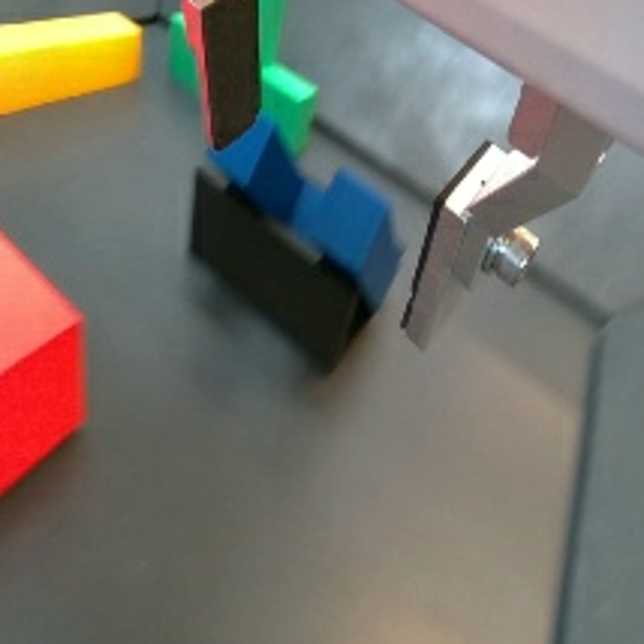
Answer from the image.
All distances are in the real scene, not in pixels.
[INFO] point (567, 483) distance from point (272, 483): 0.18 m
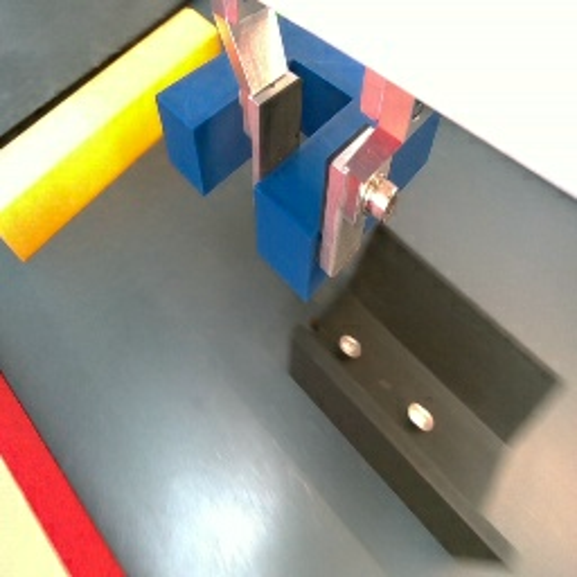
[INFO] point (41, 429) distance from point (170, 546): 0.10 m
